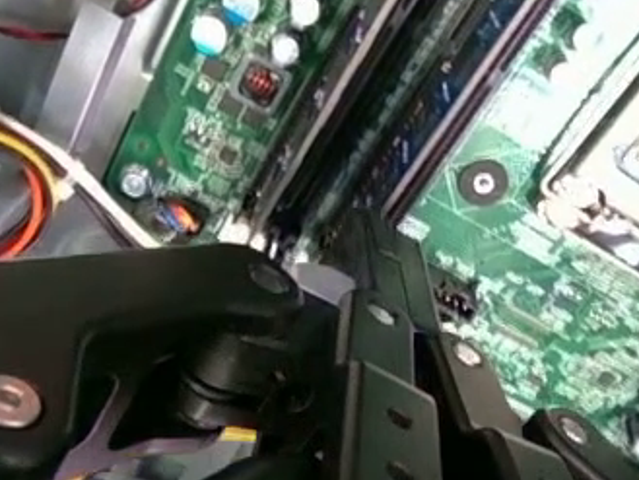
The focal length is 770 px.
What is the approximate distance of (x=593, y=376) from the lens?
0.213 metres

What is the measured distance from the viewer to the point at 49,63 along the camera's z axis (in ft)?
0.637

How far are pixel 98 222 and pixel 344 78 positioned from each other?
0.085 m

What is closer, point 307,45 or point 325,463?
point 325,463

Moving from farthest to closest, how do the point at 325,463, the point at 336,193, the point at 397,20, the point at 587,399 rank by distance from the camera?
the point at 587,399, the point at 336,193, the point at 397,20, the point at 325,463

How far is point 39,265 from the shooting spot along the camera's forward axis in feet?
0.313

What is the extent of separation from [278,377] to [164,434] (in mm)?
18

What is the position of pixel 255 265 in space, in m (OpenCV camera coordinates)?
(-0.010, 0.004, 0.120)

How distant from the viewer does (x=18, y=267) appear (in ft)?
0.305

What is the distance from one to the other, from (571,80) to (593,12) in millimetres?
15

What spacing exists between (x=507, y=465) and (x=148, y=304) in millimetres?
50

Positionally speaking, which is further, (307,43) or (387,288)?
(307,43)

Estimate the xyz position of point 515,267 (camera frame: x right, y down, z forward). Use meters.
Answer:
(0.050, 0.007, 0.198)

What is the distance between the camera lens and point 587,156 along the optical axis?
0.180m

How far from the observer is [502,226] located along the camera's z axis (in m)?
0.193

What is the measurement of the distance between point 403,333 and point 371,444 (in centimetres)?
3.8

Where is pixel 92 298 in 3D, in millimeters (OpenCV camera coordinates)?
(-28, 7, 94)

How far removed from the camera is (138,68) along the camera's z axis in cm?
18.9

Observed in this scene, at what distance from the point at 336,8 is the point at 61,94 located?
7.2cm

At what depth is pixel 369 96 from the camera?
6.84 inches

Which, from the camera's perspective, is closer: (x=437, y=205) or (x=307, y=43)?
(x=307, y=43)

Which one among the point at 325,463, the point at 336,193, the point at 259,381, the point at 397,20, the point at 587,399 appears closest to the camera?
the point at 325,463

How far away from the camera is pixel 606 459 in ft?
0.384
